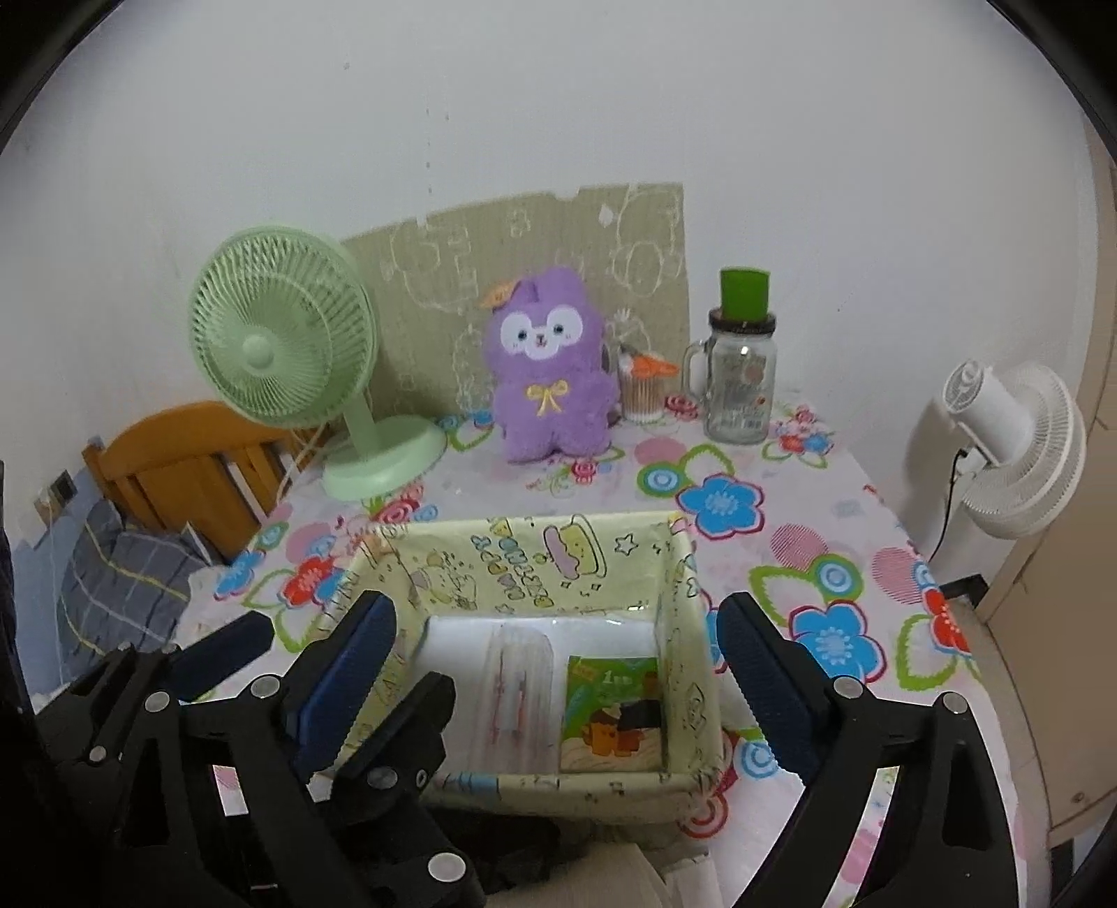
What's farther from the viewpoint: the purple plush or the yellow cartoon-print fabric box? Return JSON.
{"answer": "purple plush"}
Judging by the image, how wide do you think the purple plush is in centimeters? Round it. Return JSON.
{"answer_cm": 13}
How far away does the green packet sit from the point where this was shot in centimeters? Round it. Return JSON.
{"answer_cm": 21}
